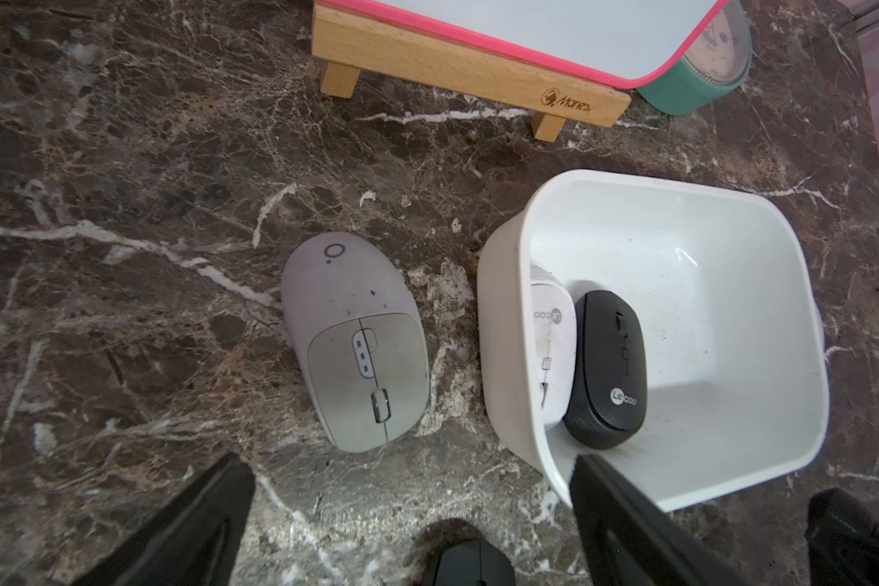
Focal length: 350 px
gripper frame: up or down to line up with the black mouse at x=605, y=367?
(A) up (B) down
(B) down

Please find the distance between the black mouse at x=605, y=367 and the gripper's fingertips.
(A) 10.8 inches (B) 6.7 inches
(B) 6.7 inches

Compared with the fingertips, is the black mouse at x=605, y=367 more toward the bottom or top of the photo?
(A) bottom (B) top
(B) top

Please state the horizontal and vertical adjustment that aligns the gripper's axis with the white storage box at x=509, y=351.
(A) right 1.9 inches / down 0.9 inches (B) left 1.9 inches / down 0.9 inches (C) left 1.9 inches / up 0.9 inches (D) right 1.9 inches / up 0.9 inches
(A) right 1.9 inches / down 0.9 inches

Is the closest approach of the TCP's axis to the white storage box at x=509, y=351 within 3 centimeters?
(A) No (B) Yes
(A) No

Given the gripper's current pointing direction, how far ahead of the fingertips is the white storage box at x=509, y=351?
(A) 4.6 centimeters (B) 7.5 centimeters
(B) 7.5 centimeters

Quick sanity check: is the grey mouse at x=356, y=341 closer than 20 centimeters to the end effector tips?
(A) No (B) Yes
(B) Yes

